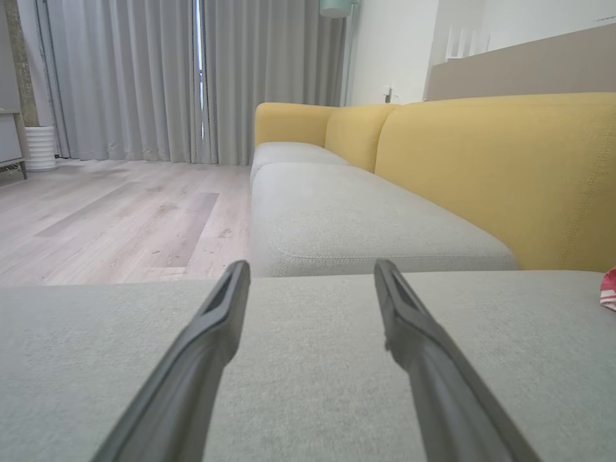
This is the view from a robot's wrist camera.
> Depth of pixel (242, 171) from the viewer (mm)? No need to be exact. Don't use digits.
three thousand one hundred ninety-one millimetres
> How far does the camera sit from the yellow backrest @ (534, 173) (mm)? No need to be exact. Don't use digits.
six hundred eighty-four millimetres
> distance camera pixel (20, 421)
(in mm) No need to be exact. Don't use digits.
one hundred eighty-four millimetres
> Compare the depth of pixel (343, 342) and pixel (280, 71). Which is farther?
pixel (280, 71)
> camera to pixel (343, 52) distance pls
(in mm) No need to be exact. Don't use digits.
three thousand three hundred eighty-five millimetres
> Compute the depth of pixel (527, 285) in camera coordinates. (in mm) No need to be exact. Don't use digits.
four hundred twenty-two millimetres
